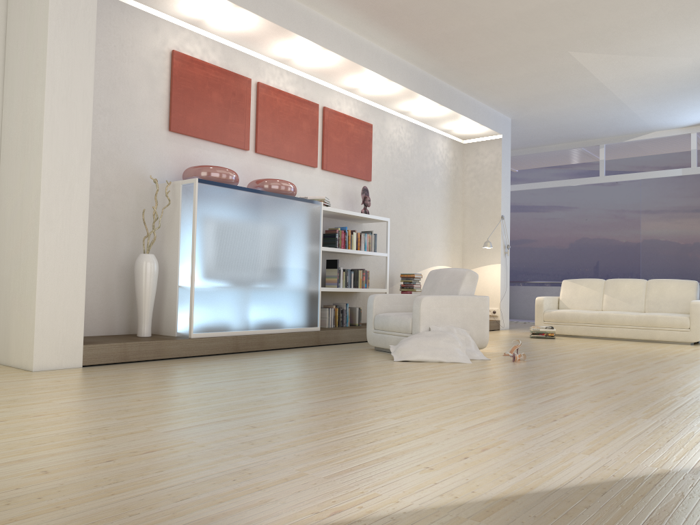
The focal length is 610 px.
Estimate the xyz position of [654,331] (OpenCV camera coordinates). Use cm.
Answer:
(399, 90, 795)

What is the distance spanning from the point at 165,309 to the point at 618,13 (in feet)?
18.1

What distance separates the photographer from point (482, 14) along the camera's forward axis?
6.47m

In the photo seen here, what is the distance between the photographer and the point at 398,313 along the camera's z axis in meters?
5.99

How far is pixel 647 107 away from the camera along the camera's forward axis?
9.57 meters

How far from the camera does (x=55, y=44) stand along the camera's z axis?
4.32 meters

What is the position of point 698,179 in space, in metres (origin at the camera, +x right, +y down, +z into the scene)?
(6.05, -1.44, 10.52)

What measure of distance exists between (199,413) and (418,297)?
9.94ft

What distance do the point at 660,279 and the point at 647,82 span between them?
277 cm

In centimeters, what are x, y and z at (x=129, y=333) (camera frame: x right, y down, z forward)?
(-201, 65, 552)

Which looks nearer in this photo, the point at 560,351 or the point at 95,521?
the point at 95,521

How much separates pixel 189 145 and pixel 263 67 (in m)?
1.45

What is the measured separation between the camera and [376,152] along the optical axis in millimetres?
8510

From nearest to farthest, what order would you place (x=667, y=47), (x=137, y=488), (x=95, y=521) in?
(x=95, y=521) < (x=137, y=488) < (x=667, y=47)

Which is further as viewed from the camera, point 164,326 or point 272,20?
point 272,20

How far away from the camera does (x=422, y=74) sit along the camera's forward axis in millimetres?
8154

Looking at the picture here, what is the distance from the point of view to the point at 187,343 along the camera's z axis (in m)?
5.17

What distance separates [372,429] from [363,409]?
1.49 ft

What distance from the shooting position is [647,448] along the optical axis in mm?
2444

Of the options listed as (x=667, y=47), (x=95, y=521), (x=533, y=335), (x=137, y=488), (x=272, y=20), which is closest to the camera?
(x=95, y=521)

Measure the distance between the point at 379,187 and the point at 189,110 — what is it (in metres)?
3.26

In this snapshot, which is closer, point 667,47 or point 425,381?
point 425,381

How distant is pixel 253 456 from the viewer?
2204 mm
